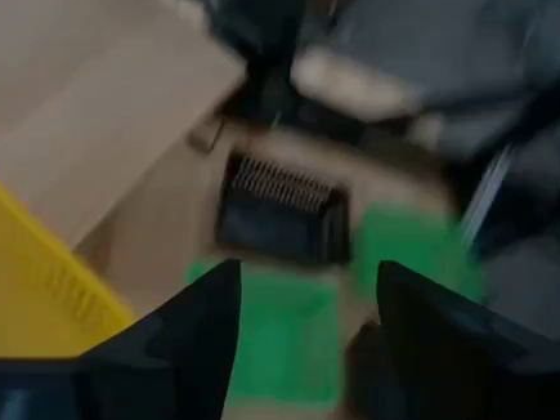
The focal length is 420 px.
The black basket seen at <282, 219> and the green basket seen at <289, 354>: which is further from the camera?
The black basket
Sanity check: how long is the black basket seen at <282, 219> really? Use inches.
6.2 inches
